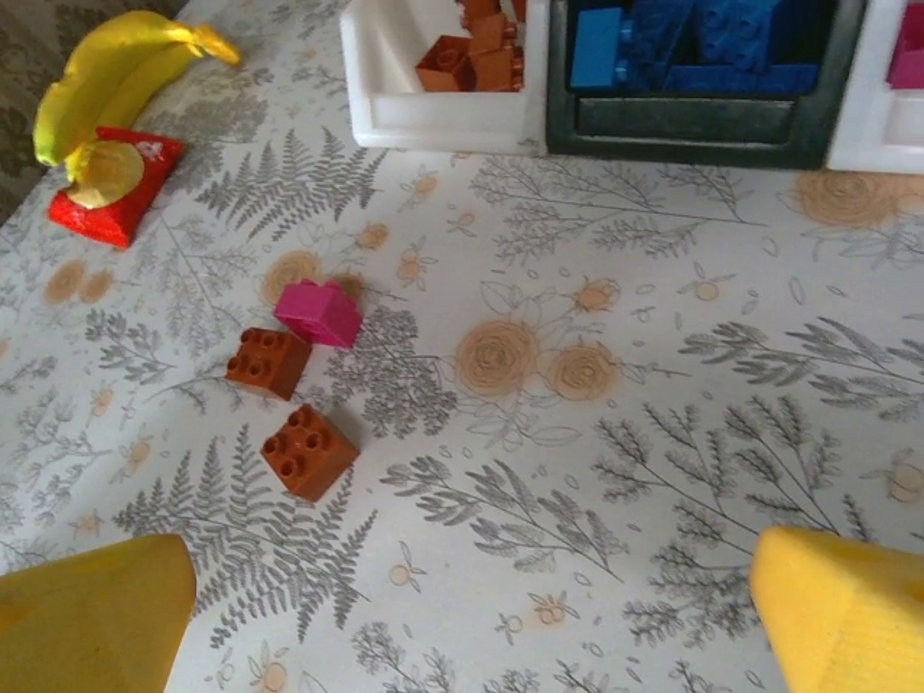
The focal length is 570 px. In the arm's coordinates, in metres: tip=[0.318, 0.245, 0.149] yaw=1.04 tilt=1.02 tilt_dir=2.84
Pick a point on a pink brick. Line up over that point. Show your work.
Pink brick: at (319, 312)
Spot straight below the gripper: (599, 624)
Error right in the image ≈ -0.112 m
Error up in the image ≈ 0.139 m
Image right, in the arm's axes = (cos(yaw), sin(yaw)) = (cos(1.04), sin(1.04)) = (0.506, 0.862)
Image up, in the arm's axes = (-sin(yaw), cos(yaw)) = (-0.862, 0.506)
Move = error right · image right + error up · image up = -0.112 · (0.506, 0.862) + 0.139 · (-0.862, 0.506) = (-0.176, -0.026) m
Target = tip + move = (0.318, 0.245) + (-0.176, -0.026) = (0.142, 0.219) m
Length of the move = √((-0.176)² + (-0.026)²) = 0.178 m
Lined up to begin with (within 0.02 m)? 0.178 ≥ 0.02, so no
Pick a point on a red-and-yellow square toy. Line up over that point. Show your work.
Red-and-yellow square toy: at (113, 185)
Spot straight below the gripper: (599, 624)
Error right in the image ≈ -0.312 m
Error up in the image ≈ 0.302 m
Image right, in the arm's axes = (cos(yaw), sin(yaw)) = (cos(1.04), sin(1.04)) = (0.506, 0.862)
Image up, in the arm's axes = (-sin(yaw), cos(yaw)) = (-0.862, 0.506)
Move = error right · image right + error up · image up = -0.312 · (0.506, 0.862) + 0.302 · (-0.862, 0.506) = (-0.418, -0.116) m
Target = tip + move = (0.318, 0.245) + (-0.418, -0.116) = (-0.100, 0.129) m
Length of the move = √((-0.418)² + (-0.116)²) = 0.434 m
Lined up to begin with (within 0.02 m)? 0.434 ≥ 0.02, so no
